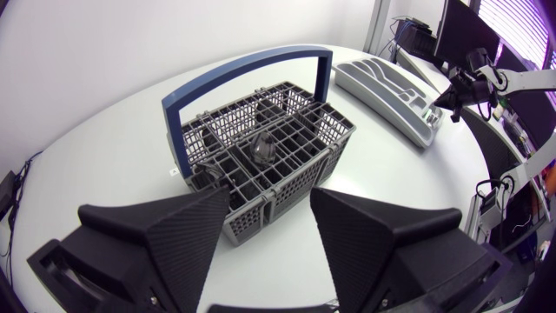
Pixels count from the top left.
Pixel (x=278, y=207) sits 0.248 m from the camera.
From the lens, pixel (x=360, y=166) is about 0.360 m away.
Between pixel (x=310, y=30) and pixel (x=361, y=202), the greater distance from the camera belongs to pixel (x=310, y=30).
